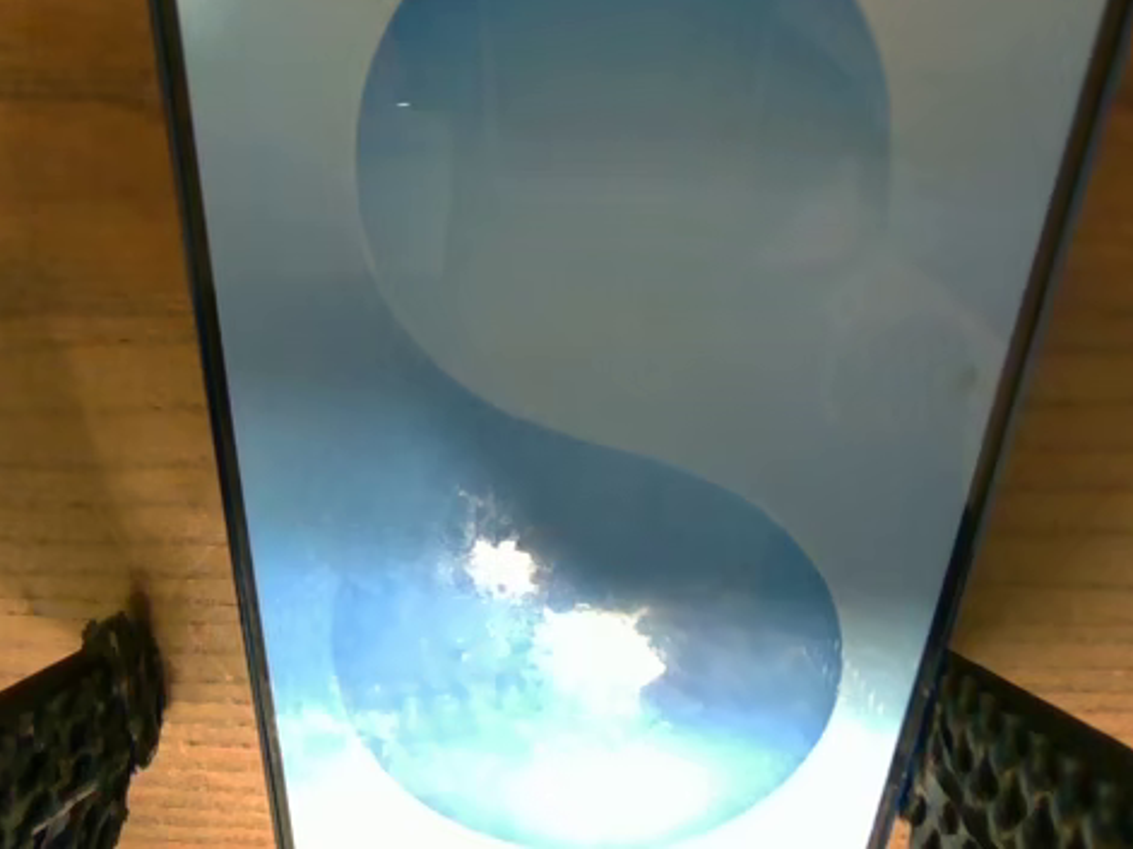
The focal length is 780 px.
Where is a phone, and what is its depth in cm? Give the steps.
Pixel: (585, 345)
Opposite edges: (212, 416), (1011, 416)
Size in pixels = 1011 − 212 = 799 px
Real size ≈ 8.0 cm
Distance from the camera = focal length × real size / size in pixels = 780 × 8.0 / 799 = 7.8 cm
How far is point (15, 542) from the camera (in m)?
0.091
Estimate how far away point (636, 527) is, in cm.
7.9
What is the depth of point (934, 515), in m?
0.080
